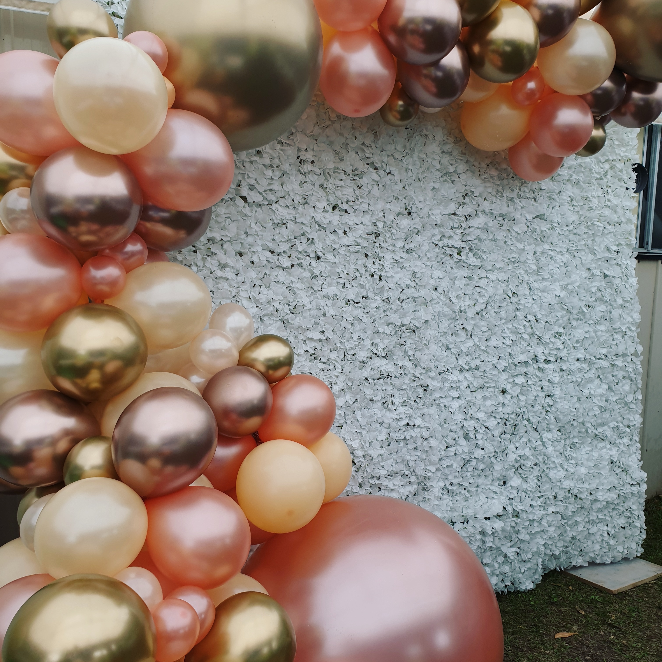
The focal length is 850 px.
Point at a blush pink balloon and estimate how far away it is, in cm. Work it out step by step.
Pixel: (183, 163)
Edges: (138, 179), (229, 147)
Apparent size = √((229 - 138)² + (179 - 147)²) = 96 px
Real size ≈ 23.1 cm
Distance = focal length × real size / apparent size = 850 × 23.1 / 96 = 204.5 cm
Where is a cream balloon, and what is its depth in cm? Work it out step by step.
Pixel: (110, 95)
Edges: (73, 48), (147, 143)
Apparent size = √((147 - 73)² + (143 - 48)²) = 120 px
Real size ≈ 26.7 cm
Distance = focal length × real size / apparent size = 850 × 26.7 / 120 = 189.1 cm
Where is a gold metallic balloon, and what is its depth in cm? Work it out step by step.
Pixel: (93, 352)
Edges: (43, 361), (146, 341)
Apparent size = √((146 - 43)² + (361 - 341)²) = 105 px
Real size ≈ 24.1 cm
Distance = focal length × real size / apparent size = 850 × 24.1 / 105 = 195.1 cm
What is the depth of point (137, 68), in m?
1.880
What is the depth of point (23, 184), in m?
2.095
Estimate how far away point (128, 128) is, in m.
1.898
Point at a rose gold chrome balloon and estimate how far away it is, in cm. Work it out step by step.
Pixel: (164, 441)
Edges: (130, 486), (198, 396)
Apparent size = √((198 - 130)² + (486 - 396)²) = 113 px
Real size ≈ 25.0 cm
Distance = focal length × real size / apparent size = 850 × 25.0 / 113 = 188.1 cm
